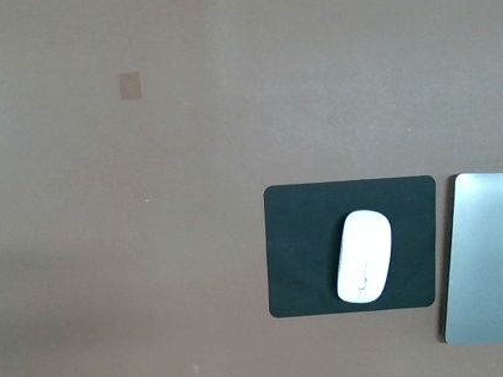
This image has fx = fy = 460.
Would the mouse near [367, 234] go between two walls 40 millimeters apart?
Nope.
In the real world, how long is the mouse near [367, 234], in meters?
The overall length of the mouse near [367, 234] works out to 0.115 meters.
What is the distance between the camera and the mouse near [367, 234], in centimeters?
Along the camera's viewing axis, the mouse near [367, 234] is 55.0 centimeters out.
